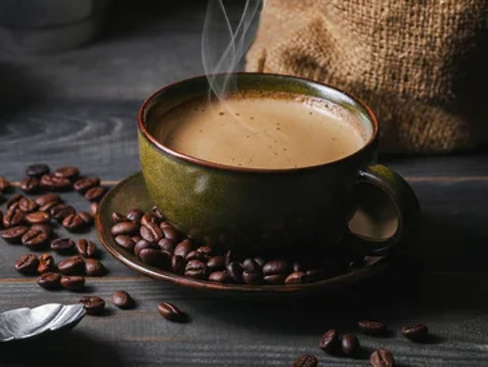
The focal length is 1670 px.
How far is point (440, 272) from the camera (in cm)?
70.4
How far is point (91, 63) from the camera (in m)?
0.918
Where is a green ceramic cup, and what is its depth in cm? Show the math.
Location: (276, 191)
Edges: (140, 154), (418, 212)
Span in pixels = sqrt((418 - 140)**2 + (212 - 154)**2) = 284 px
Real span ~ 11.3 cm
Distance = focal length * real span / span in pixels = 1670 * 11.3 / 284 = 66.4 cm
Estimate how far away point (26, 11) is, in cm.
91.3
